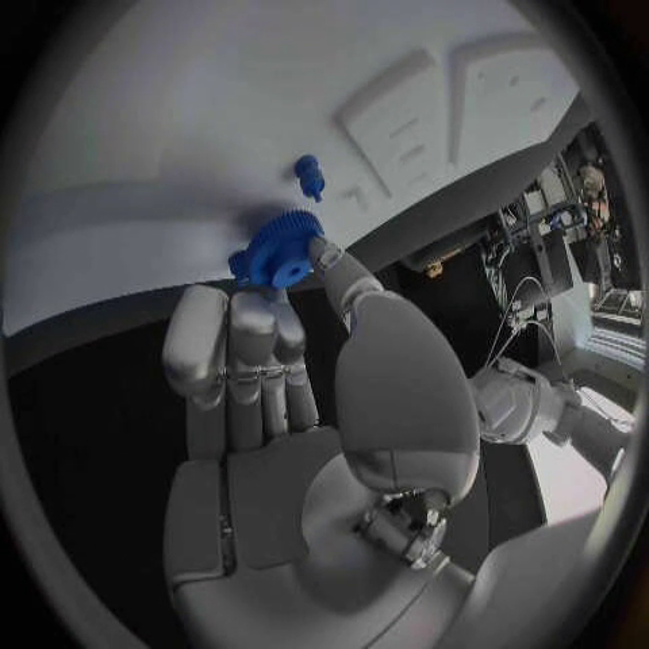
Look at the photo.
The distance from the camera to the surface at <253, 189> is 90 millimeters.
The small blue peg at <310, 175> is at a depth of 83 millimeters.
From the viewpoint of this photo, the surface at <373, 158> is 90 millimeters away.
